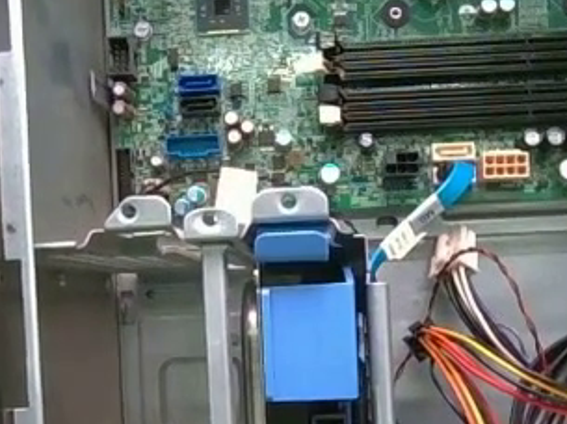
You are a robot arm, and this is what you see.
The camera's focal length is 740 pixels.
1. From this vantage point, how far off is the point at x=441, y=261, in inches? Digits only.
12.0
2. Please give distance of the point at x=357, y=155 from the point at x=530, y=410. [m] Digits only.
0.123
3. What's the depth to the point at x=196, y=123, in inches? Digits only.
12.5
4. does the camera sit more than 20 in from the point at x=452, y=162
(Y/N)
N
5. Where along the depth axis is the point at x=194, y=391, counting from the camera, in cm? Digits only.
31.8
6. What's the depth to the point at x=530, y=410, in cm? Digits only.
25.7
